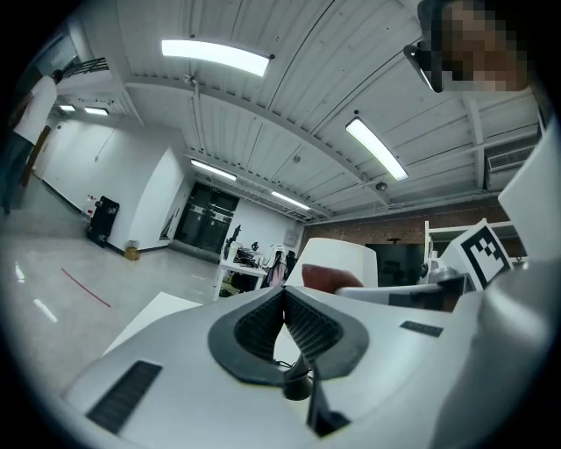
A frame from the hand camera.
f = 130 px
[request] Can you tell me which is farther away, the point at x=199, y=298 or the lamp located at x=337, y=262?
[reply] The point at x=199, y=298.
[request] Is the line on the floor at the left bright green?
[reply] No, the line on the floor is red.
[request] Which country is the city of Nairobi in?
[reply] Kenya
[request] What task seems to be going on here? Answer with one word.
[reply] Grasping
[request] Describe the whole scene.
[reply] This is a wide, fisheye view of a large indoor room with white walls, a shiny floor and long bright lights on a ribbed ceiling. A pale gripper with dark ridged fingers fills the lower part of the view, and a card with a black-and-white square pattern is on the right. A person stands at the far left, and a white table with various items is in the background.
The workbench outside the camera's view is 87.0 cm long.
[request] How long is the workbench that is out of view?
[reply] The workbench is 87.0 cm long.
